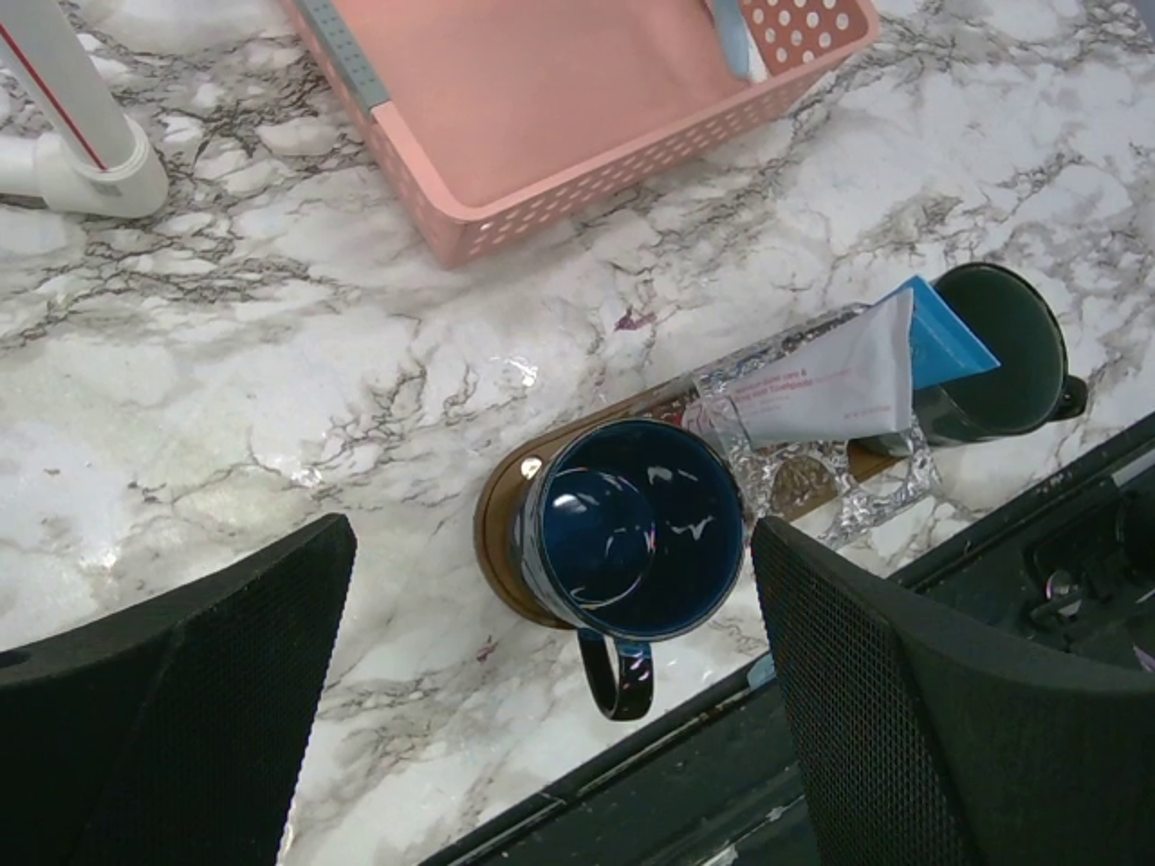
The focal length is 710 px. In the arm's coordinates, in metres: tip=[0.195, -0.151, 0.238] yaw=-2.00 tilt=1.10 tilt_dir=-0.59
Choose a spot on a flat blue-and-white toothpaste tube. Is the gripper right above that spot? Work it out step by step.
Flat blue-and-white toothpaste tube: pixel (849, 368)
Where the gripper would land: (438, 565)
Offset right in the picture ≈ 0.126 m
Offset up in the picture ≈ 0.065 m
Picture right, in the arm's axes = (cos(yaw), sin(yaw)) = (cos(-2.00), sin(-2.00)) = (-0.416, -0.909)
Picture up, in the arm's axes = (-sin(yaw), cos(yaw)) = (0.909, -0.416)
Move = offset right × picture right + offset up × picture up = 0.126 × (-0.416, -0.909) + 0.065 × (0.909, -0.416) = (0.007, -0.142) m
Target = tip + move = (0.195, -0.151) + (0.007, -0.142) = (0.202, -0.293) m
Length of the move = √(0.007² + (-0.142)²) = 0.142 m
Lined up (within 0.02 m)? 0.142 ≥ 0.02, so no
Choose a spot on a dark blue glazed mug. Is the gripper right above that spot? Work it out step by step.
Dark blue glazed mug: pixel (632, 533)
Where the gripper would land: (438, 565)
Offset right in the picture ≈ 0.092 m
Offset up in the picture ≈ 0.016 m
Picture right, in the arm's axes = (cos(yaw), sin(yaw)) = (cos(-2.00), sin(-2.00)) = (-0.416, -0.909)
Picture up, in the arm's axes = (-sin(yaw), cos(yaw)) = (0.909, -0.416)
Move = offset right × picture right + offset up × picture up = 0.092 × (-0.416, -0.909) + 0.016 × (0.909, -0.416) = (-0.024, -0.090) m
Target = tip + move = (0.195, -0.151) + (-0.024, -0.090) = (0.171, -0.241) m
Length of the move = √((-0.024)² + (-0.090)²) = 0.093 m
Lined up (within 0.02 m)? 0.093 ≥ 0.02, so no
